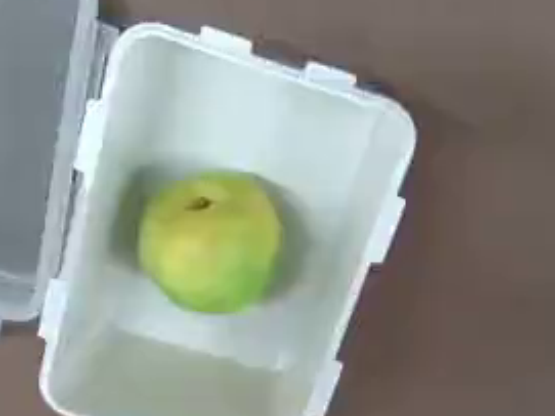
### What's the camera's distance to the white plastic box at x=336, y=179?
The camera is 49.2 cm from the white plastic box at x=336, y=179.

### What's the camera's distance to pixel x=549, y=240?
The camera is 49.9 cm from pixel x=549, y=240.

### What's the camera's distance to pixel x=177, y=412?
The camera is 46.3 cm from pixel x=177, y=412.

### What's the camera's distance to pixel x=11, y=187?
The camera is 50.9 cm from pixel x=11, y=187.

### What's the camera's distance to pixel x=429, y=318?
The camera is 51.9 cm from pixel x=429, y=318.

### What's the camera's distance to pixel x=154, y=320?
The camera is 52.6 cm from pixel x=154, y=320.

### What depth would a depth sensor at the camera report for pixel x=420, y=109?
The depth is 48.1 cm.

### Along the viewing direction, how far away is pixel x=488, y=304?
Approximately 51.4 cm.

